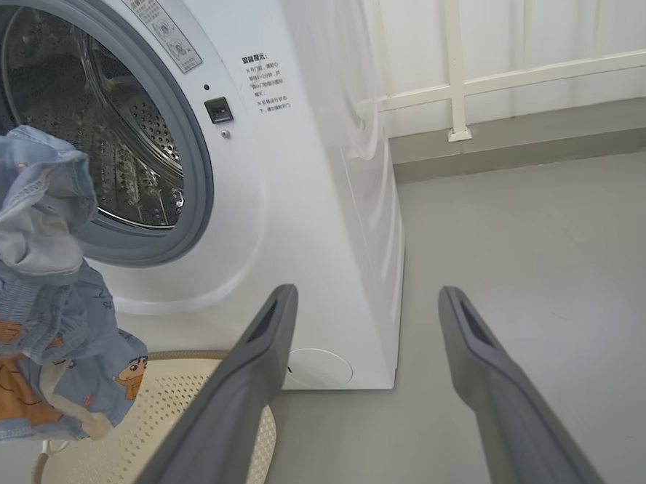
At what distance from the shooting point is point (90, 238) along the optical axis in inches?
19.85

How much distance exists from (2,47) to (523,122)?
1190 mm

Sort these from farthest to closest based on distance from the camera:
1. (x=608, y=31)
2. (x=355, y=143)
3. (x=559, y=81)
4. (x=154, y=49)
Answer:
(x=559, y=81), (x=608, y=31), (x=355, y=143), (x=154, y=49)

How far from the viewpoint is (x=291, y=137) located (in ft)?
1.049

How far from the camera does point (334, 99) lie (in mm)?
362

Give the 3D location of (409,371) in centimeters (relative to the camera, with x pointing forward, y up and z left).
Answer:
(56.3, -20.7, -13.7)

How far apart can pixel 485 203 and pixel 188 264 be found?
28.74 inches

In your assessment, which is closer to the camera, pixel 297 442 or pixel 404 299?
pixel 297 442

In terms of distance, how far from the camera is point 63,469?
492 mm

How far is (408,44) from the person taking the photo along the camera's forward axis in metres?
0.989

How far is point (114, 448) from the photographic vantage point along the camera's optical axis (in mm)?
562

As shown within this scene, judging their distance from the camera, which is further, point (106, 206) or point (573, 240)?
point (573, 240)

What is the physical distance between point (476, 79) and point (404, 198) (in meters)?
0.396

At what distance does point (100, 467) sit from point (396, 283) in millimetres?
524

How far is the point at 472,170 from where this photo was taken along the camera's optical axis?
1026 mm

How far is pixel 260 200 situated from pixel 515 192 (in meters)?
0.768

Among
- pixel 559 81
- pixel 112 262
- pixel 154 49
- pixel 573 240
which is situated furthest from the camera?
pixel 559 81

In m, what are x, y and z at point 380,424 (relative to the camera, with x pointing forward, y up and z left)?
(0.509, -0.261, -0.083)

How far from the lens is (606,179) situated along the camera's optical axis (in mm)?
823

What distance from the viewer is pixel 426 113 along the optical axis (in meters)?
1.113

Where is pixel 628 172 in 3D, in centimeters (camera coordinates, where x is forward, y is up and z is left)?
(82.1, 17.4, -76.4)

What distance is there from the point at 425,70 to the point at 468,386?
1.107m

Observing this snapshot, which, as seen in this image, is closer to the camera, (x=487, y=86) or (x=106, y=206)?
(x=106, y=206)
